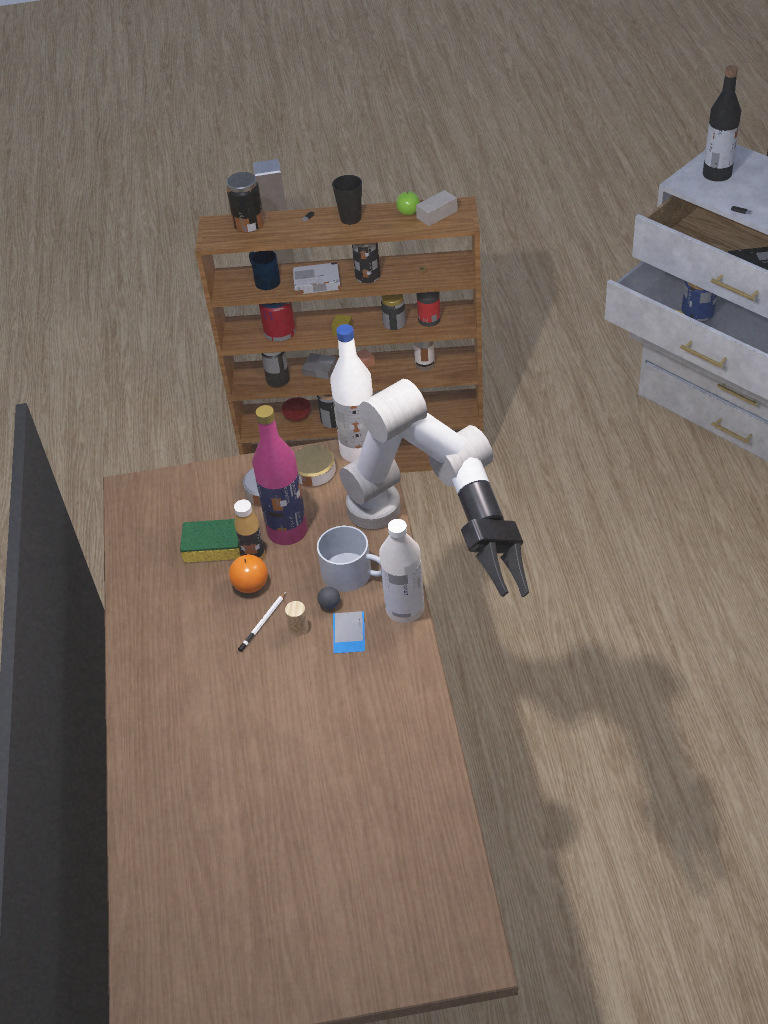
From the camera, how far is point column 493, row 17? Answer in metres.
5.62
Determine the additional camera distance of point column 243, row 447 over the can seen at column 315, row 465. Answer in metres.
1.27
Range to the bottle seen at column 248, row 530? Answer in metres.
2.25
